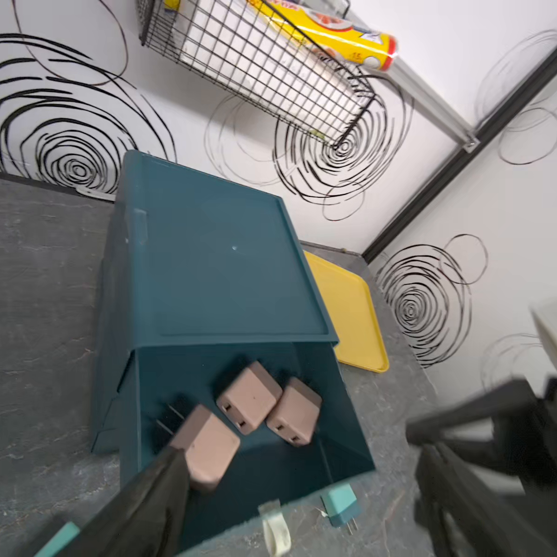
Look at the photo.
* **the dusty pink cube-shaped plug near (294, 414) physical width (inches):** 1.7
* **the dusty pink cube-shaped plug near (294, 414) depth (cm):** 28.8
